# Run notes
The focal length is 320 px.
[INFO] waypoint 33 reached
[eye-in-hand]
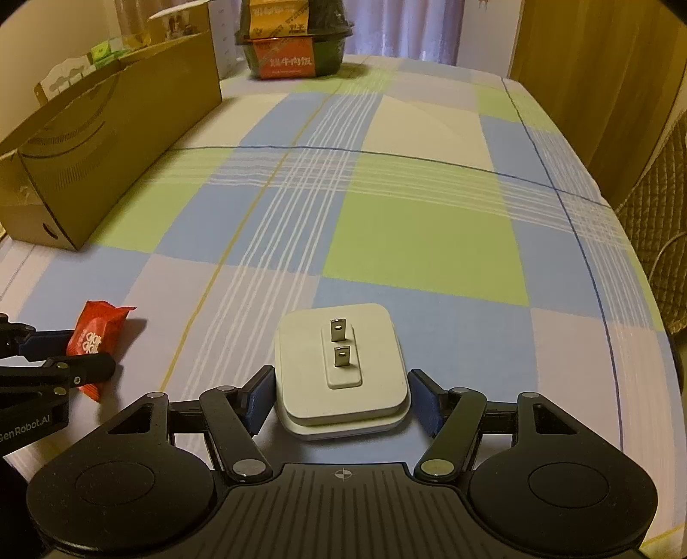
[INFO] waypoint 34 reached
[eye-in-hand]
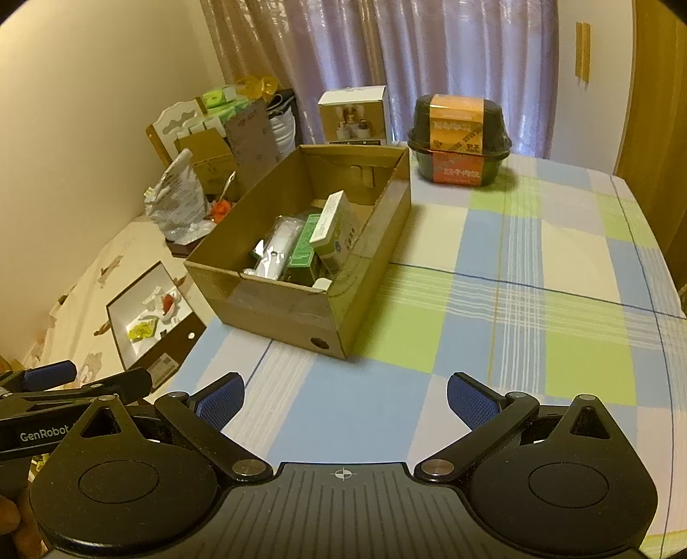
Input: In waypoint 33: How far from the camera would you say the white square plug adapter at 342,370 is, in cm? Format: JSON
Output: {"value_cm": 12.4}
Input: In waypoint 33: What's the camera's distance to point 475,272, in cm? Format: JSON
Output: {"value_cm": 21.8}
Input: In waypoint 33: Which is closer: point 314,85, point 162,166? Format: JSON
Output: {"value": "point 162,166"}
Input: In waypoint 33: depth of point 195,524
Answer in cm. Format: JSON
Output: {"value_cm": 3.9}
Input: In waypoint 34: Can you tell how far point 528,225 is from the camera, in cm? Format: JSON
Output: {"value_cm": 50.7}
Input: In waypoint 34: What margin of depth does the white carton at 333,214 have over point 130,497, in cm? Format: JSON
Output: {"value_cm": 39.4}
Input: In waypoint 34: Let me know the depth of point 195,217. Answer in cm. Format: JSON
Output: {"value_cm": 113.6}
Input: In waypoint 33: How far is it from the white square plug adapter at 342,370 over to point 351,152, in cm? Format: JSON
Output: {"value_cm": 26.2}
